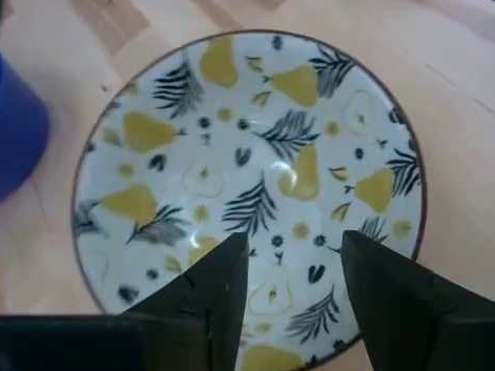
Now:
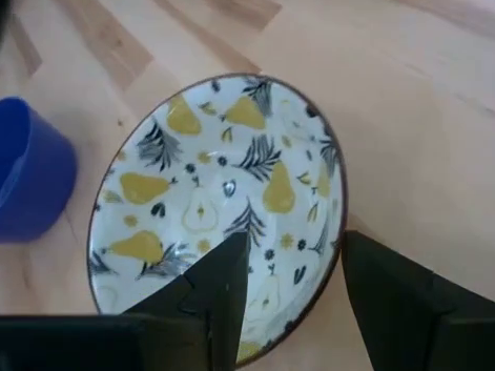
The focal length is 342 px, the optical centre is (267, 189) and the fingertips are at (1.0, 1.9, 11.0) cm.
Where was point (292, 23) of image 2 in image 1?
[306, 9]
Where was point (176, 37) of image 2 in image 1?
[176, 5]
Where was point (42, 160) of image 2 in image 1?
[13, 117]
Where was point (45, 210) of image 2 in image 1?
[9, 174]
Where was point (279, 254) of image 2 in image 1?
[289, 244]
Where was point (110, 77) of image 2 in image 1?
[98, 38]
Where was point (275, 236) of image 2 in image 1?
[288, 223]
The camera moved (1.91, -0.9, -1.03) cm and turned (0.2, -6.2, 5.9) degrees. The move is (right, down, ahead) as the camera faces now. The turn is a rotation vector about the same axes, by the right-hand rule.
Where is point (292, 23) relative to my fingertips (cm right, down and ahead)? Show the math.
Match in image 1: (306, 9)
Lens distortion: small
Corrected for the turn = (306, 9) rotated by (-0.2, 6.2, -5.9) degrees = (325, 3)
Disparity in x = 325 - 292 = 33 px
Pixels from centre = 325 - 267 = 58 px
Depth = (focal length * move right - pixels from centre * move ahead) / disparity = (342 * 1.91 - 58 * (-1.03)) / 33 = (653.22 - (-59.74)) / 33 = 712.96 / 33 = 21.6 cm
Right of the camera = (x - centre x) * depth / focal length = (292 - 267) * 21.6 / 342 = 1.6 cm
Down from the camera = (y - centre y) * depth / focal length = (23 - 189) * 21.6 / 342 = -10.5 cm
Offset = (right, down, depth) - fingertips = (1.6, -10.5, 21.6) - (1.0, 1.9, 11.0) = (0.6, -12.4, 10.6) cm
Between the fingers? no
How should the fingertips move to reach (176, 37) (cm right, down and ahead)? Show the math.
Match in image 1: (176, 5)
Lens distortion: small
Corrected for the turn = (176, 5) rotated by (-0.2, 6.2, -5.9) degrees = (197, 19)
Disparity in x = 197 - 176 = 21 px
Pixels from centre = 197 - 267 = -70 px
Depth = (focal length * move right - pixels from centre * move ahead) / disparity = (342 * 1.91 - (-70) * (-1.03)) / 21 = (653.22 - 72.1) / 21 = 581.12 / 21 = 27.7 cm
Right of the camera ~ -7.5 cm
Down from the camera ~ -12.5 cm
Offset = (right, down, depth) - fingertips = (-7.5, -12.5, 27.7) - (1.0, 1.9, 11.0) = (-8.5, -14.4, 16.7) cm
Between the fingers? no
